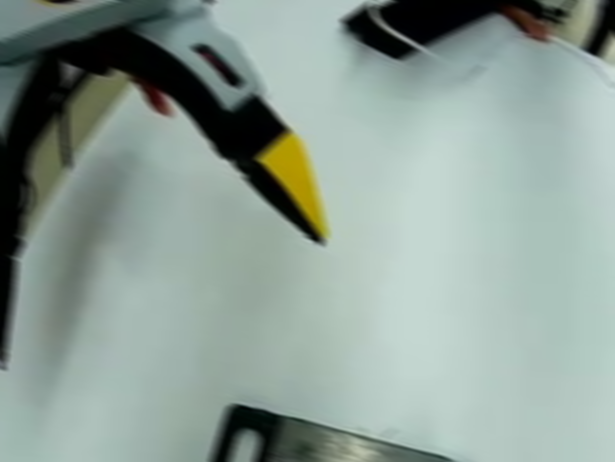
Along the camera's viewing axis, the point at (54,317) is 0.208 meters out.
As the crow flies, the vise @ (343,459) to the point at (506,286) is 0.149 meters.
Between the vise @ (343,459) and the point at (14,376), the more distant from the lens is the point at (14,376).
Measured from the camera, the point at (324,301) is 0.217 meters away.
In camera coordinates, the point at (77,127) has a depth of 1.381 meters.
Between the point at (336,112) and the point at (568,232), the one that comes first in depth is the point at (568,232).
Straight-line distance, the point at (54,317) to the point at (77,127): 1.465 meters.
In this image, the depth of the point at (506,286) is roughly 0.224 meters.
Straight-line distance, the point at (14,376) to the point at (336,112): 0.284 meters.
